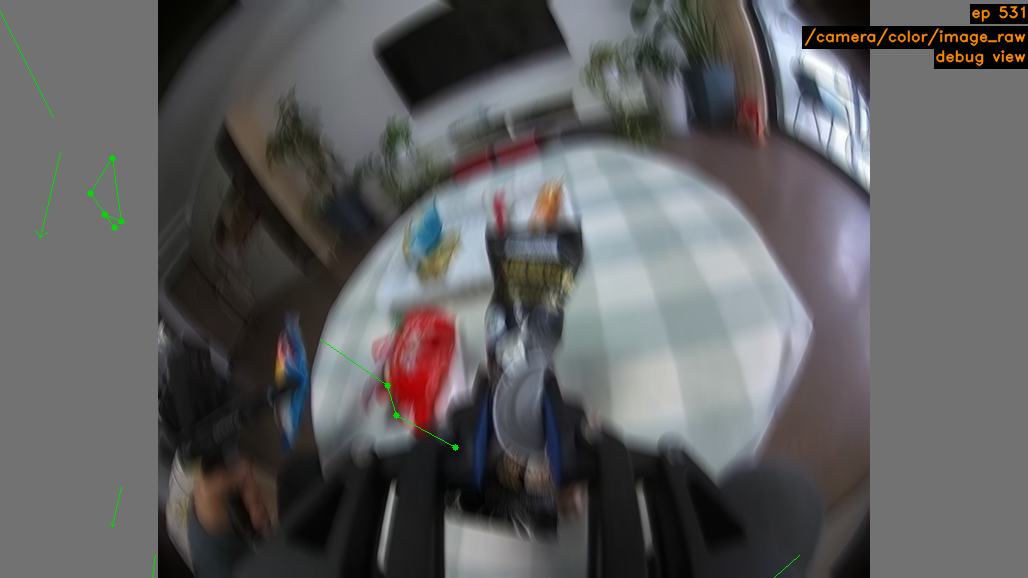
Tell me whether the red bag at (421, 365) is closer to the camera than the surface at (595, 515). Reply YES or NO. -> NO.
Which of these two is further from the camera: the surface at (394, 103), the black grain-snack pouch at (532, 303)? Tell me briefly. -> I'd go with the surface at (394, 103).
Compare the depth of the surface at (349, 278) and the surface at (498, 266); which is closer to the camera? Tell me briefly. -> That would be the surface at (498, 266).
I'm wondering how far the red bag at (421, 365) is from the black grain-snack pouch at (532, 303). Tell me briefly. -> approx 13.9 cm
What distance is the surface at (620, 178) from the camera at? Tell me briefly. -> 36.6 cm, roughly.
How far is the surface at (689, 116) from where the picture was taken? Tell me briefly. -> Close to 145.1 cm.
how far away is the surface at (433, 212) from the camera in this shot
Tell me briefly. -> 36.2 cm or so.
